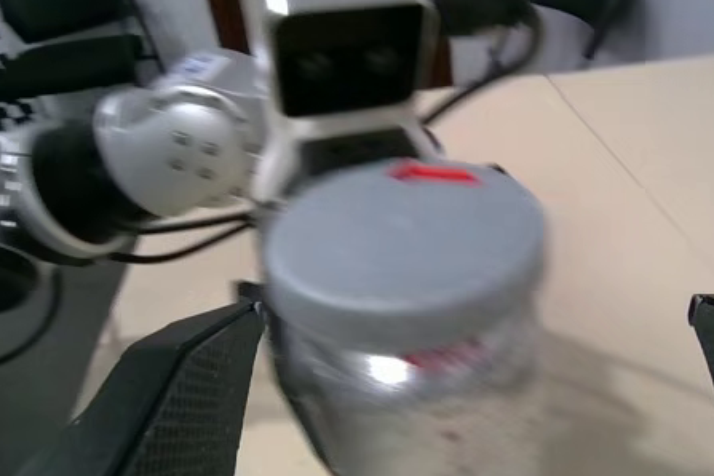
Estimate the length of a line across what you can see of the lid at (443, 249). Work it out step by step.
Actual size ≈ 4.2 cm
Edge pixels: (265, 275), (544, 235)
Apparent size = √((544 − 265)² + (275 − 235)²) = 282 px
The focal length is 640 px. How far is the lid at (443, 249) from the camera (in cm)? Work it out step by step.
Depth = focal length × actual size / apparent size = 640 × 4.2 / 282 = 9.5 cm
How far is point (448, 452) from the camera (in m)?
0.103
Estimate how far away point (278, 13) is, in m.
0.146
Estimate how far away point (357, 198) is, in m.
0.110
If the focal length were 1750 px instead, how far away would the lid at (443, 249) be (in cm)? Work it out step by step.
Depth = focal length × actual size / apparent size = 1750 × 4.2 / 282 = 26.1 cm
